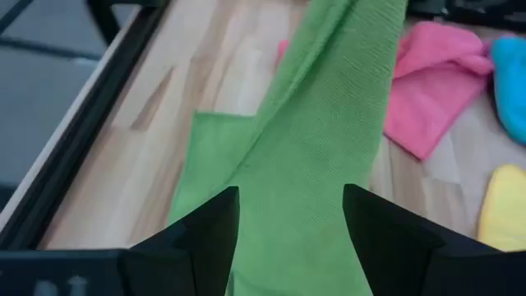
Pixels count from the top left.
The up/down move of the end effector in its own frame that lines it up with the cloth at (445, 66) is 4 cm up.
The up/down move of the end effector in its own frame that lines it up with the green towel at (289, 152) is 4 cm down.
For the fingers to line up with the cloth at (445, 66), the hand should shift 24 cm right.
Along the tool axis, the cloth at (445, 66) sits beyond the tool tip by 28 cm.
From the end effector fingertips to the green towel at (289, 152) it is 16 cm.
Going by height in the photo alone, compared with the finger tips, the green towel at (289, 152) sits higher.
